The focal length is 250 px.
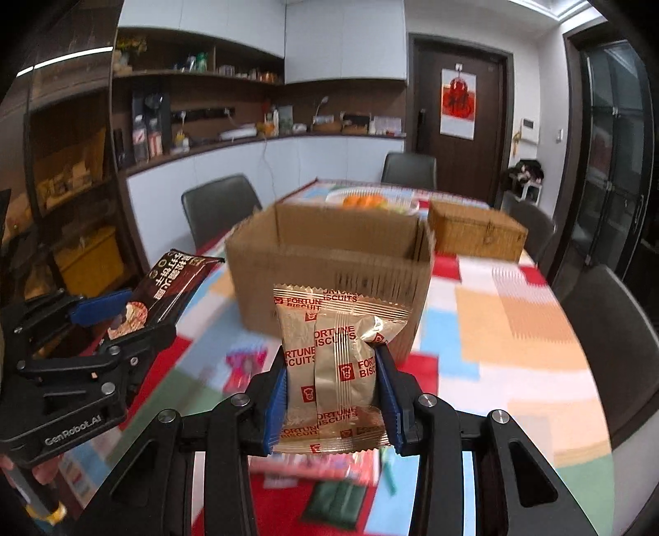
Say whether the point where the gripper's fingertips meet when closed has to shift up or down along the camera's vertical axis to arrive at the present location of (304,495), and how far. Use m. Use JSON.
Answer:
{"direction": "down", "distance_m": 0.163}

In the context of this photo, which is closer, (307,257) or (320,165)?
(307,257)

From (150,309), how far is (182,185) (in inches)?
44.90

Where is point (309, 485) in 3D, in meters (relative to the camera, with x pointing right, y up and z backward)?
(-0.023, -0.192, -0.187)

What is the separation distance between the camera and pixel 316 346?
0.102 meters

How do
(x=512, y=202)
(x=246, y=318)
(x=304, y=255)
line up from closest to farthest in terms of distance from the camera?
(x=304, y=255), (x=246, y=318), (x=512, y=202)

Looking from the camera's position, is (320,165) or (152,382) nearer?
(152,382)

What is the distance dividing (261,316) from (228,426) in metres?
0.269

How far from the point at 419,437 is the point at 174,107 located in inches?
73.43

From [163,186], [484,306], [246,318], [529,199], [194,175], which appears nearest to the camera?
[246,318]

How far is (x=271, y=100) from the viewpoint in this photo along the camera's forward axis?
1.984 meters

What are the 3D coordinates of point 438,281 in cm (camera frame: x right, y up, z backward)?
(20.5, 0.5, -47.1)

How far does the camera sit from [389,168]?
63.57 inches

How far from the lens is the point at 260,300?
12.08 inches

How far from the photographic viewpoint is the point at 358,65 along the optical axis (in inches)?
55.50

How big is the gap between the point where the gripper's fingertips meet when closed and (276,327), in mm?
218

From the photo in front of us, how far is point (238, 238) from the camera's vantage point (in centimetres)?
29.9

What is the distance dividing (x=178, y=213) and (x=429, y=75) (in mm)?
2346

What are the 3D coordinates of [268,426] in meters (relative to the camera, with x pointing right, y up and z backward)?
(-0.020, -0.044, -0.069)

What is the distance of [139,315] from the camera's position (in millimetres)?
123

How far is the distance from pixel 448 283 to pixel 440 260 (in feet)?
0.295

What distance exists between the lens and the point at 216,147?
1.108m

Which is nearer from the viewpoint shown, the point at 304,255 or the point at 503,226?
the point at 304,255

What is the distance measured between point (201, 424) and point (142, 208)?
1.107 m

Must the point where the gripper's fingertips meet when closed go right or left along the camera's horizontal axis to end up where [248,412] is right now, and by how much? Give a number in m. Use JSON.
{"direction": "left", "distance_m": 0.029}

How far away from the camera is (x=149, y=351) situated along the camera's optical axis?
0.359ft

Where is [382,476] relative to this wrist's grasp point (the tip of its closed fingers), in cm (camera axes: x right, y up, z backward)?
(4.6, -15.0, -6.4)
